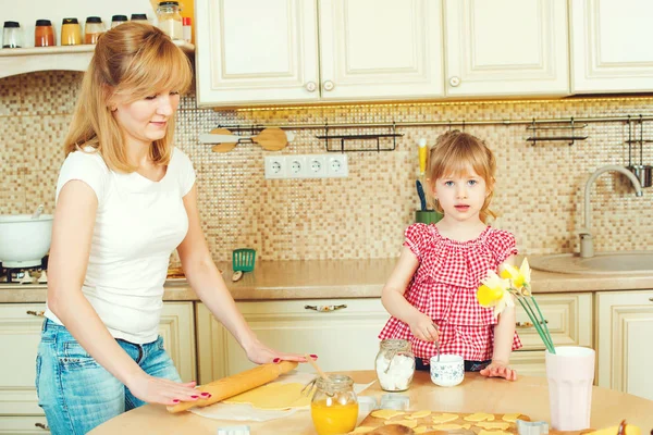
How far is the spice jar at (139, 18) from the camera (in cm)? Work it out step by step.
Edges: (130, 17), (148, 19)
Real size ≈ 6.3 cm
Size in pixels = √((148 - 130)² + (19 - 17)²) = 18 px
Focal length ≈ 760 px
Depth = focal length × real size / size in pixels = 760 × 6.3 / 18 = 266.0 cm
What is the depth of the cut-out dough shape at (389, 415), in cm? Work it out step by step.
Edges: (370, 413), (404, 413)
Real size ≈ 5.7 cm
Size in pixels = 404 - 370 = 34 px
Depth = focal length × real size / size in pixels = 760 × 5.7 / 34 = 127.4 cm
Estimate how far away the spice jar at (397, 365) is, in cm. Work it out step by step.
Edges: (395, 338), (395, 392)
Real size ≈ 9.9 cm
Size in pixels = 392 - 338 = 54 px
Depth = focal length × real size / size in pixels = 760 × 9.9 / 54 = 139.3 cm
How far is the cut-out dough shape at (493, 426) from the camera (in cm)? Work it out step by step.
Edges: (476, 425), (510, 426)
Real size ≈ 5.5 cm
Size in pixels = √((510 - 476)² + (426 - 425)²) = 34 px
Depth = focal length × real size / size in pixels = 760 × 5.5 / 34 = 122.9 cm
